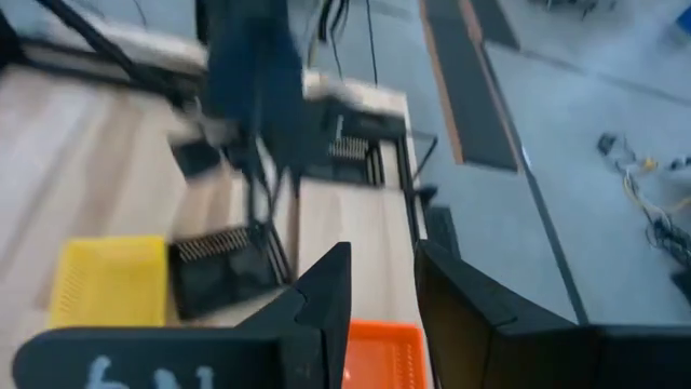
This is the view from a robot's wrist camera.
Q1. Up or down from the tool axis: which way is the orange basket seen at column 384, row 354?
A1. It's down in the gripper's frame.

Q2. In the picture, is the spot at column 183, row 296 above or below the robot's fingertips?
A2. The spot at column 183, row 296 appears below the robot's fingertips in the picture.

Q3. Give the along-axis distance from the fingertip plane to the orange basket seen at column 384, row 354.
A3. 27.6 cm ahead.

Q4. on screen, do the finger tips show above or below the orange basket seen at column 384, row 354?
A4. In the shot, the finger tips are above the orange basket seen at column 384, row 354.

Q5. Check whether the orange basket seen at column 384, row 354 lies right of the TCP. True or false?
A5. True

